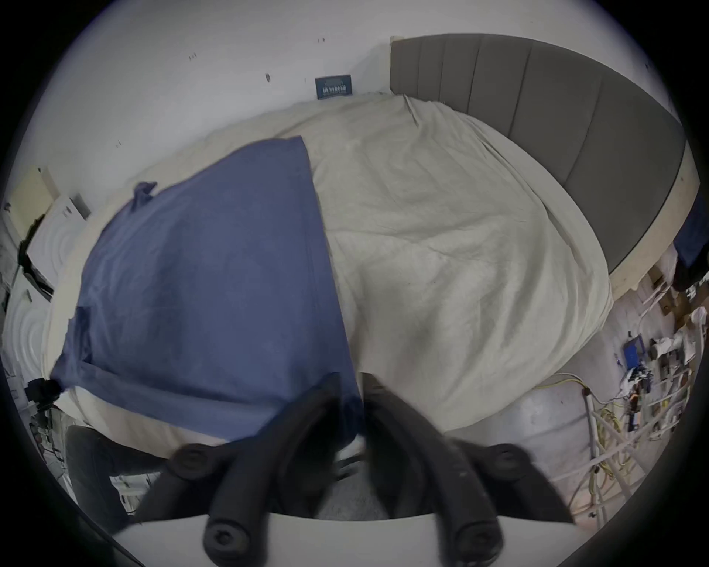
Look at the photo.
(1) Find the distance between the point at (405, 123) and the camera. No need to be exact.
Solution: ~15 inches
(2) Give me the range from the camera to the point at (412, 382). No need to be exact.
Solution: ~6 inches
(3) Can you tell how far the point at (402, 147) is from the camera? No need to be exact.
Solution: ~12 inches
(4) Can you tell how far the point at (475, 335) is from the camera? No need to be exact.
Solution: ~6 inches
